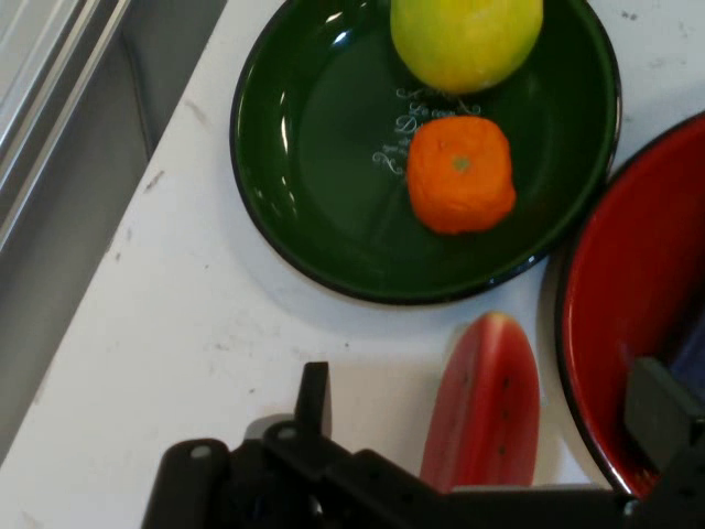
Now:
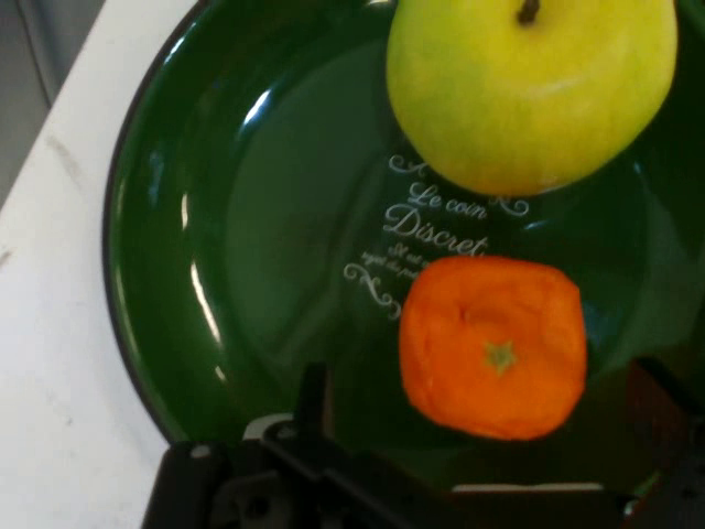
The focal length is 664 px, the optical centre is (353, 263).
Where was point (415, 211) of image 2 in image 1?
[413, 118]
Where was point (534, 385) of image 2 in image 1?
[480, 175]
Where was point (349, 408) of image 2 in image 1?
[380, 235]
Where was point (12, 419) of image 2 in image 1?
[169, 269]
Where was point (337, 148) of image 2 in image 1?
[364, 87]
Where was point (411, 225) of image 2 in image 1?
[411, 126]
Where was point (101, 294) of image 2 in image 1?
[223, 189]
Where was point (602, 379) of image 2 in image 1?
[529, 199]
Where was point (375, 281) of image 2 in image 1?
[391, 161]
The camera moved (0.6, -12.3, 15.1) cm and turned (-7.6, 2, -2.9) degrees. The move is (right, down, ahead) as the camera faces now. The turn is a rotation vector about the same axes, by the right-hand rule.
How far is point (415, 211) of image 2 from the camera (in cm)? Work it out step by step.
Match in image 1: (413, 118)
Lens distortion: small
Corrected for the turn = (413, 118) rotated by (7.6, -2, 2.9) degrees = (401, 26)
Shift in y = 26 - 211 = -185 px
Pixels from centre = 26 - 263 = -237 px
Depth = (focal length * move down - pixels from centre * move ahead) / shift = (664 * (-12.3) - (-237) * 15.1) / (-185) = (-8167.2 - (-3578.7)) / (-185) = -4588.5 / (-185) = 24.8 cm
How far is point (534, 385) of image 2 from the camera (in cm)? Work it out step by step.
Match in image 1: (480, 175)
Lens distortion: small
Corrected for the turn = (480, 175) rotated by (7.6, -2, 2.9) degrees = (466, 90)
Shift in y = 90 - 385 = -295 px
Pixels from centre = 90 - 263 = -173 px
Depth = (focal length * move down - pixels from centre * move ahead) / shift = (664 * (-12.3) - (-173) * 15.1) / (-295) = (-8167.2 - (-2612.3)) / (-295) = -5554.9 / (-295) = 18.8 cm
